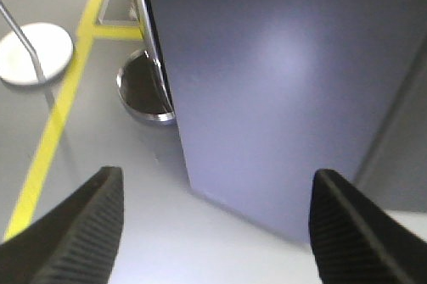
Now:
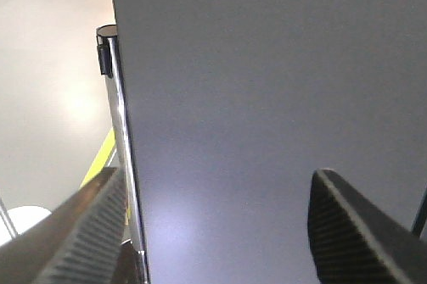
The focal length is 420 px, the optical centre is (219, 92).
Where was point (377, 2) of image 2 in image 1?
out of view
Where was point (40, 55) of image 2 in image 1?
out of view
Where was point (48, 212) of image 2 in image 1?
[60, 27]
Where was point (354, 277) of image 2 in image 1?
on the gripper
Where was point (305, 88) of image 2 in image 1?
out of view
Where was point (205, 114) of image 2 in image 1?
out of view
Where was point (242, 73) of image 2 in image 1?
out of view
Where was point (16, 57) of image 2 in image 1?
out of view
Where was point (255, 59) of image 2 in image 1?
out of view
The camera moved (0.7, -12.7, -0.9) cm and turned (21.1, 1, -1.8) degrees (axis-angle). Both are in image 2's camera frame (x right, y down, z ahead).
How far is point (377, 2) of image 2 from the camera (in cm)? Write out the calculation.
Same point in image 1: out of view, so can't triangulate
Depth by eye ≈ 40.8 cm
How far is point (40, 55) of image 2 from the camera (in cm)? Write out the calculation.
Same point in image 1: out of view, so can't triangulate
Depth by eye ≈ 277.5 cm
